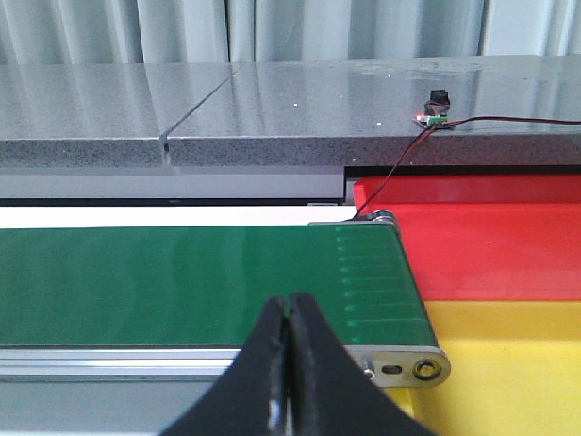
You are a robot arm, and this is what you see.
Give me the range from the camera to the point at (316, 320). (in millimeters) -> It's about 98 mm away.
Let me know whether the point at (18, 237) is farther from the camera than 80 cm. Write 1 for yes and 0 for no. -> 0
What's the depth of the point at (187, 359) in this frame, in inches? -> Roughly 11.1 in from the viewpoint.
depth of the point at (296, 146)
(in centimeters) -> About 55.9 cm.
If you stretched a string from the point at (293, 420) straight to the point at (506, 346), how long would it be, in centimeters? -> Roughly 31.7 cm in a straight line.
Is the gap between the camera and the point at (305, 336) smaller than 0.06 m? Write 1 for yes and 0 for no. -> 0
